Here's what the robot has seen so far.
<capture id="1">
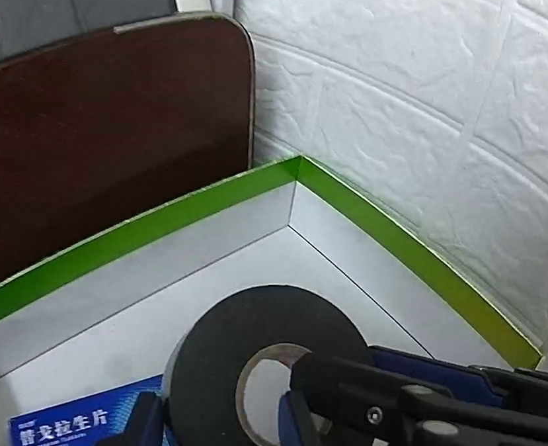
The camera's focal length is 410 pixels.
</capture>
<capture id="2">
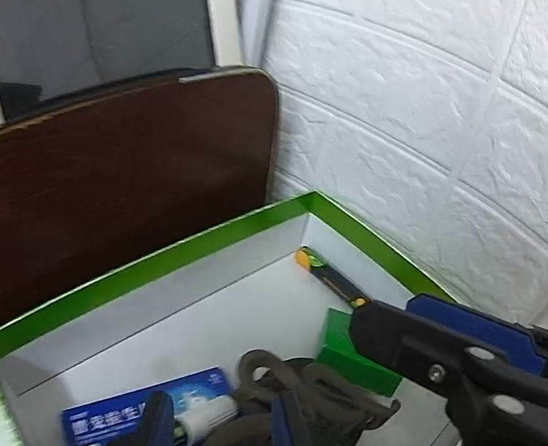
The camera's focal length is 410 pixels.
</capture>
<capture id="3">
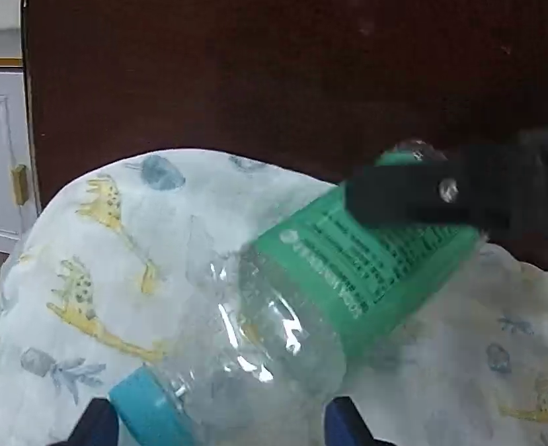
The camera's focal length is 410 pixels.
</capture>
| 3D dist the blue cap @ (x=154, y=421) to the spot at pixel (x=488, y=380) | 16.8 cm |
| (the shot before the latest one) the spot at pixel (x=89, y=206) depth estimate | 21.2 cm |
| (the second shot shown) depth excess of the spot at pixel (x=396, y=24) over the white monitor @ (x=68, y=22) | 4.4 cm |
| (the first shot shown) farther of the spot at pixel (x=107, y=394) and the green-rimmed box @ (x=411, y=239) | the green-rimmed box @ (x=411, y=239) |
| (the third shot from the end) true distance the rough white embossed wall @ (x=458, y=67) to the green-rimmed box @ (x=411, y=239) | 10.4 cm |
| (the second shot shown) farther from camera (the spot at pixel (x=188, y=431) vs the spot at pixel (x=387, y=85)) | the spot at pixel (x=387, y=85) |
